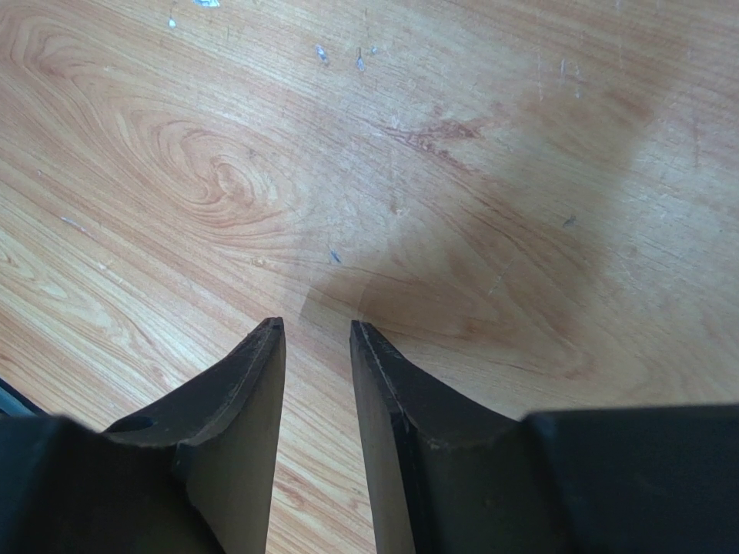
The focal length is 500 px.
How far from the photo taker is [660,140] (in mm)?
109

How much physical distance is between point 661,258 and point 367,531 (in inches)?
5.32

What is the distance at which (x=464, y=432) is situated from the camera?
0.236 feet

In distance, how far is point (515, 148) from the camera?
0.390ft

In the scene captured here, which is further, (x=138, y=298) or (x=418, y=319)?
(x=138, y=298)

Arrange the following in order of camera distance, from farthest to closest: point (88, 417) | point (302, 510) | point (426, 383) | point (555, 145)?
point (88, 417)
point (302, 510)
point (555, 145)
point (426, 383)

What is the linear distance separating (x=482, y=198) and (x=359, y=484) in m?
0.110

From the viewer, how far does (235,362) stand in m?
0.106

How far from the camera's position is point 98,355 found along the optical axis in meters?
0.206

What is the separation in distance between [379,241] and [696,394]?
8.5cm

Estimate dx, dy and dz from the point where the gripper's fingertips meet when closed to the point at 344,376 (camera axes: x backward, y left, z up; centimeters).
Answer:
(-1.2, -0.6, -1.6)

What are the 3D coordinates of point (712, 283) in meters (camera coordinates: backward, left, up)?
(-0.115, -0.075, -0.001)

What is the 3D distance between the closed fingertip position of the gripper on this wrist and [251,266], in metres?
0.033

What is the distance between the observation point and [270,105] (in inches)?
5.37

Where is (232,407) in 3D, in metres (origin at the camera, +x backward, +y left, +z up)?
(-0.082, 0.023, -0.022)

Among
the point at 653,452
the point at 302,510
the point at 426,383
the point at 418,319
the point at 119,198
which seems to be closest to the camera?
the point at 653,452

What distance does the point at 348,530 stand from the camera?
186mm

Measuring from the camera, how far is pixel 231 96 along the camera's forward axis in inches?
5.50

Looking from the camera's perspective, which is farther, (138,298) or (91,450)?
(138,298)

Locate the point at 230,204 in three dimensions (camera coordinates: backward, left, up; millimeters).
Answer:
(-153, 44, 23)

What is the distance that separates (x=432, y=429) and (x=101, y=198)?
0.508 ft

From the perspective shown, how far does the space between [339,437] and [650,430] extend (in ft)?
0.480

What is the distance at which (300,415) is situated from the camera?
0.174 metres

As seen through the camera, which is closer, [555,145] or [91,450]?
[91,450]

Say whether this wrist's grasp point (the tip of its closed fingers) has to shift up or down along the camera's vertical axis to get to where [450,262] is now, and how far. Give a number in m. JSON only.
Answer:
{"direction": "up", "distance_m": 0.020}

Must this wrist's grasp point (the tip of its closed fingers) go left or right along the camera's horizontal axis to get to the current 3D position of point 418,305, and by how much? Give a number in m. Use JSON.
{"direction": "right", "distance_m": 0.028}

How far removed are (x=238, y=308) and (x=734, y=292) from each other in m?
0.135
